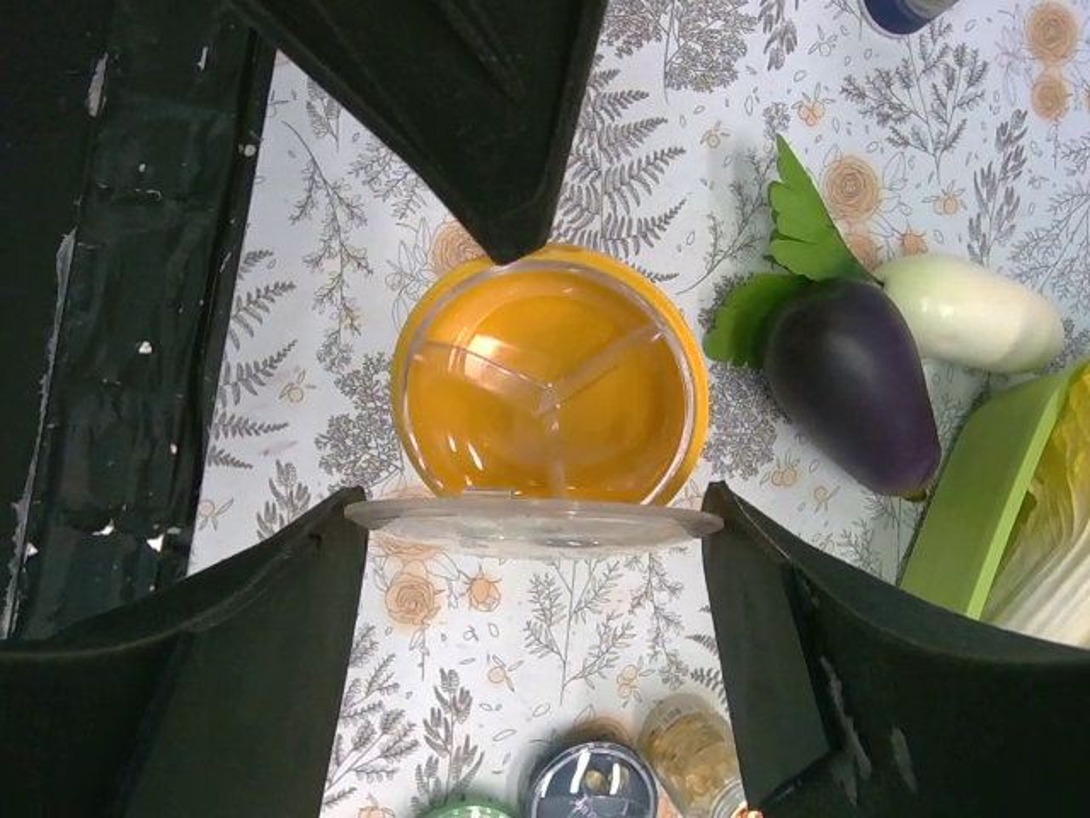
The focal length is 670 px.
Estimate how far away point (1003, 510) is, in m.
0.34
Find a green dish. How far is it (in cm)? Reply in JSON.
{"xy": [981, 486], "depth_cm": 36.8}
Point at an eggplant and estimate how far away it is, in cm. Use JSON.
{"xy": [842, 358], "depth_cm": 33.2}
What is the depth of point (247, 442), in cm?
34.3
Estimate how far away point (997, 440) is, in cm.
37.2
